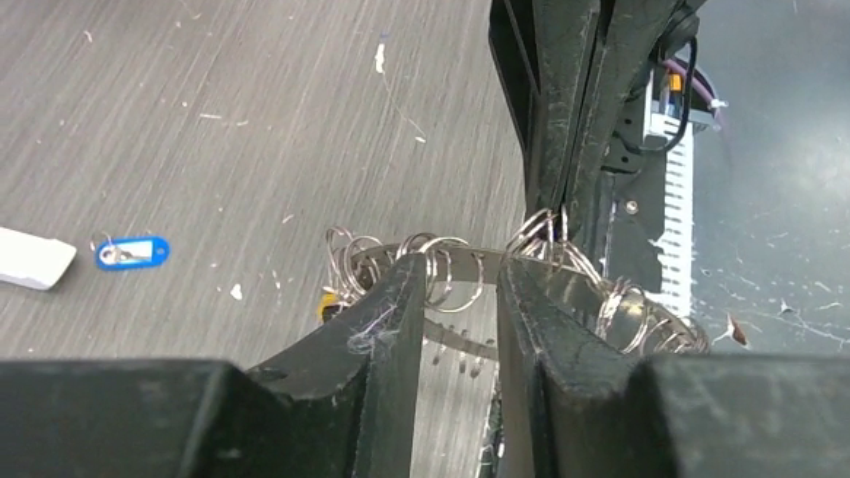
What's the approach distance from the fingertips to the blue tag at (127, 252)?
14.5 centimeters
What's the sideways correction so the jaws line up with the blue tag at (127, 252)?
23.9 centimeters left
